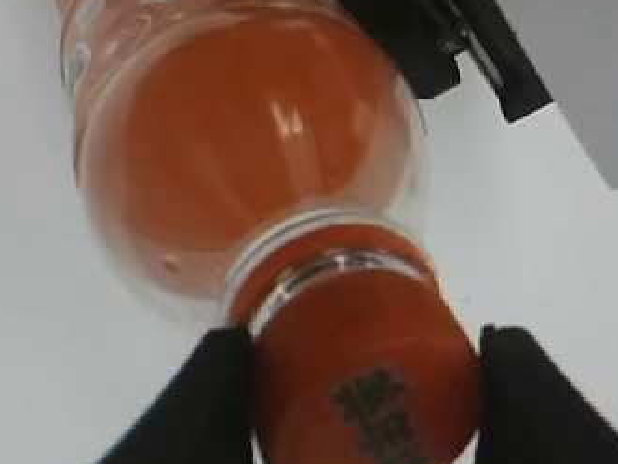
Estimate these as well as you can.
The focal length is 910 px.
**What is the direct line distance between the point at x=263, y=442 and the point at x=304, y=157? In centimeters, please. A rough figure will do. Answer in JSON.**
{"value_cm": 5}

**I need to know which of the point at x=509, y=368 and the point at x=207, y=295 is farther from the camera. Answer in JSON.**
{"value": "point at x=207, y=295"}

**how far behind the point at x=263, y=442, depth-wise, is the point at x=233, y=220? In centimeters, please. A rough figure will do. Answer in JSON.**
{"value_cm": 3}

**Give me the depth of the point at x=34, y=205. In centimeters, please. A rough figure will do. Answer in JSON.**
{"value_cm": 35}

